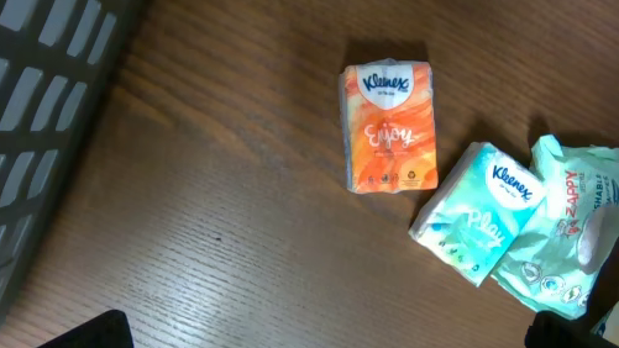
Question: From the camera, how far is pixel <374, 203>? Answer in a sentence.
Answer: In camera coordinates, pixel <374, 203> has a depth of 10.3 inches.

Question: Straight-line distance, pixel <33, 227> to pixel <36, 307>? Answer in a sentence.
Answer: The distance from pixel <33, 227> to pixel <36, 307> is 2.6 inches.

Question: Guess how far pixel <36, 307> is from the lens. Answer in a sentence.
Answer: The camera is separated from pixel <36, 307> by 10.1 inches.

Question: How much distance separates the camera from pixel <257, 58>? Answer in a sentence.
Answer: In this image, the depth of pixel <257, 58> is roughly 10.0 inches.

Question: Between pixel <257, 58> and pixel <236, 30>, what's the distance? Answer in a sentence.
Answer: Going straight from pixel <257, 58> to pixel <236, 30> covers 0.8 inches.

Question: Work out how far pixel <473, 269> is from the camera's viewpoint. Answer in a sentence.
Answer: Looking through the camera, pixel <473, 269> is about 9.3 inches away.

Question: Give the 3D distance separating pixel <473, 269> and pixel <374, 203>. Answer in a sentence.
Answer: The actual distance between pixel <473, 269> and pixel <374, 203> is close to 2.9 inches.

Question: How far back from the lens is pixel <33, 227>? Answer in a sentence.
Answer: The depth of pixel <33, 227> is 8.9 inches.

